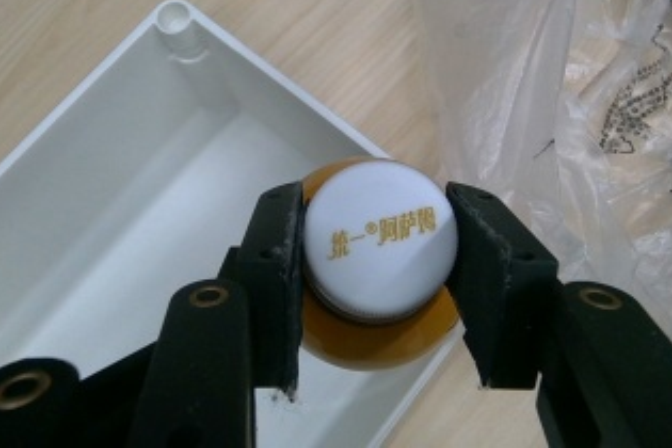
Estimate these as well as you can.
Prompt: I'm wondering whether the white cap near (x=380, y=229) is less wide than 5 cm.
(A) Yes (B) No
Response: A

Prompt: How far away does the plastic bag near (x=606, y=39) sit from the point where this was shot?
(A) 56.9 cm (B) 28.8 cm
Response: B

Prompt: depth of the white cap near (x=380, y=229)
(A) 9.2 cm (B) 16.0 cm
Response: A

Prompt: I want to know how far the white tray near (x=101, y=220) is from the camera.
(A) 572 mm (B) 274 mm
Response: B

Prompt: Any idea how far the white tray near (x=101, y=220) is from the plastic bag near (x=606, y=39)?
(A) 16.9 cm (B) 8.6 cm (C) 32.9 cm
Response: C

